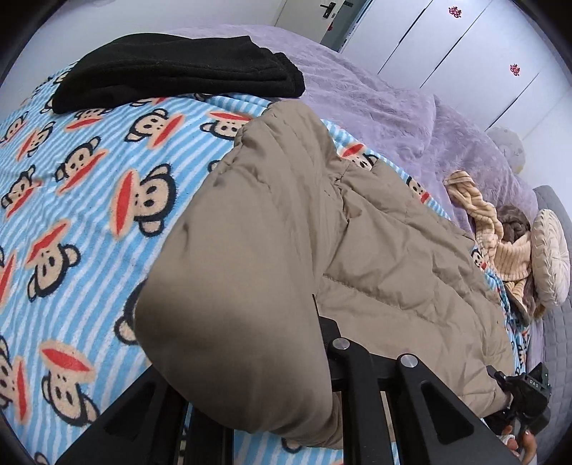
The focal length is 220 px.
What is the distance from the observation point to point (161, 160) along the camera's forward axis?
0.646 feet

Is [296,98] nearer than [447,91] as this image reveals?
Yes

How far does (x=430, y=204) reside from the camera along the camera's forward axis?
38.8 centimetres

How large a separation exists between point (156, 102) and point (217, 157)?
163 millimetres

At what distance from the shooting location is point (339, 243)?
0.166m

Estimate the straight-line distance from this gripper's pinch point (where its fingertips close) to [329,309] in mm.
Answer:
34

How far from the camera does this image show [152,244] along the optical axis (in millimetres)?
164

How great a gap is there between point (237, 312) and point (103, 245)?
0.180 metres

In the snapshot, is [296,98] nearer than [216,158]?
No

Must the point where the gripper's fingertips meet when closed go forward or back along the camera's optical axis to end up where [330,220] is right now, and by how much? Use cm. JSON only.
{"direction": "forward", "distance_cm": 3.5}

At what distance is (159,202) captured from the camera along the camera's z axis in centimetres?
17.9

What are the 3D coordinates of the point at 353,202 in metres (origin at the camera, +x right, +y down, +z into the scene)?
(0.058, -0.037, 0.189)

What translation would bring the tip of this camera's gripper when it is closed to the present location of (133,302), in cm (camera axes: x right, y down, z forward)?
(-12.4, 1.1, 1.0)

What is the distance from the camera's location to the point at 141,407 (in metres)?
0.042

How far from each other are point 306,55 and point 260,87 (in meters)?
0.517

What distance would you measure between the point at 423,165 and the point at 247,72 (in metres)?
0.513

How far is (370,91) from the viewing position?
50.2 centimetres

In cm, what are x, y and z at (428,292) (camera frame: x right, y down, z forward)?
(12.8, 4.3, 16.9)

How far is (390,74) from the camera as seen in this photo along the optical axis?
1354 mm

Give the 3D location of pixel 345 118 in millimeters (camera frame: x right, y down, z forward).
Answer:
(122, -270, 409)

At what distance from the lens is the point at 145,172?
0.608 feet

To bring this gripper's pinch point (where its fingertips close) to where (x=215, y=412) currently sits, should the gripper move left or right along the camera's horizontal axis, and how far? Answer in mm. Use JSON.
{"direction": "left", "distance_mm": 20}

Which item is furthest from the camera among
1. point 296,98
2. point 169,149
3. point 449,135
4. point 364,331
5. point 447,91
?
point 447,91

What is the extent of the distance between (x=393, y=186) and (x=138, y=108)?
36.5cm

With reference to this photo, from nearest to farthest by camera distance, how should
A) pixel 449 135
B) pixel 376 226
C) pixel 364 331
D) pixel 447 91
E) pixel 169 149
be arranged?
pixel 364 331, pixel 376 226, pixel 169 149, pixel 449 135, pixel 447 91

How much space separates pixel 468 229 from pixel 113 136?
76.8 cm

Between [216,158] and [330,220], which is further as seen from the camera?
[216,158]
